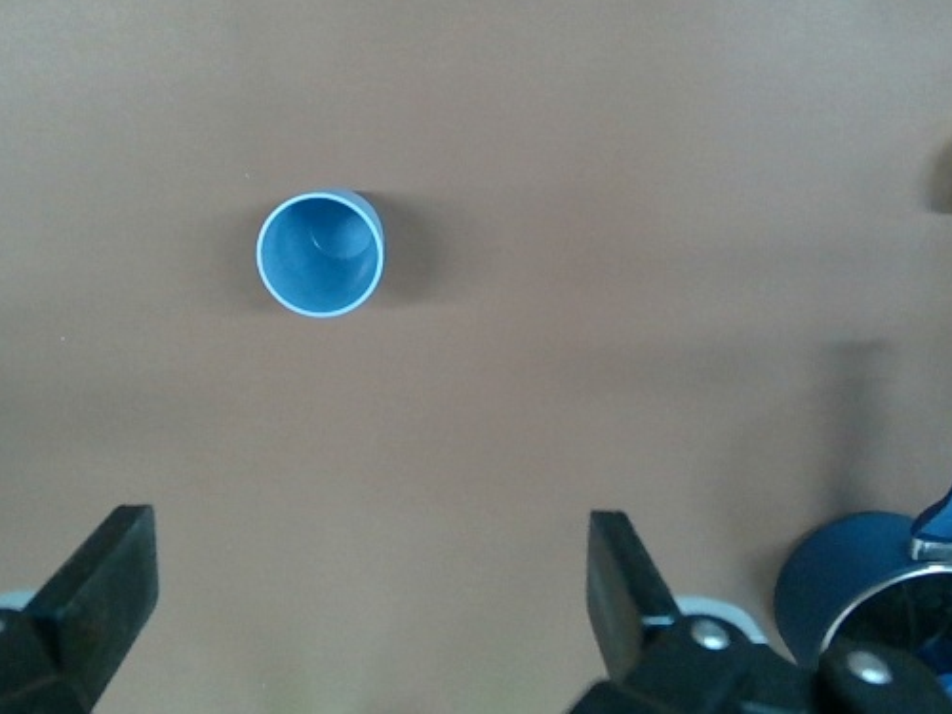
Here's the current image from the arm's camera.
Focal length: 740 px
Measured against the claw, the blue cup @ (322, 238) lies left.
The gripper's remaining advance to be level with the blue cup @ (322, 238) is 0.396 metres.
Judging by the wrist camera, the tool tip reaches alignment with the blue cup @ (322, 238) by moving up.
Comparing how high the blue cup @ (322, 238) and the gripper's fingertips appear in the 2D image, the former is higher.
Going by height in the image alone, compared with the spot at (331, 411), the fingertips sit lower.
